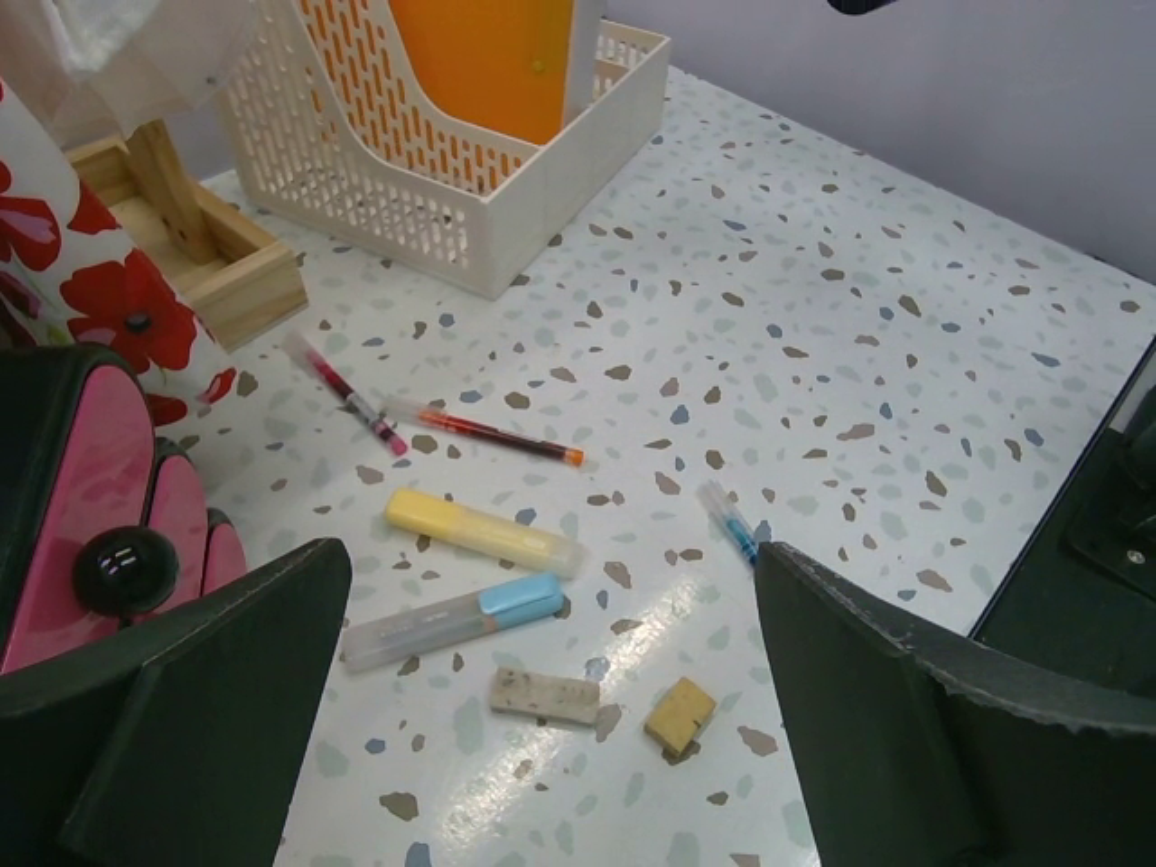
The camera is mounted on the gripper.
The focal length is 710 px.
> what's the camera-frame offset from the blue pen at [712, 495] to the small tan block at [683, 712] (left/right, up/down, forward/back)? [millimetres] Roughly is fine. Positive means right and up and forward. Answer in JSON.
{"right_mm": -30, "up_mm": -101, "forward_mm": -92}
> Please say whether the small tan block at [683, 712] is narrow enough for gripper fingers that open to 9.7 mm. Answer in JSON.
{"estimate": false}
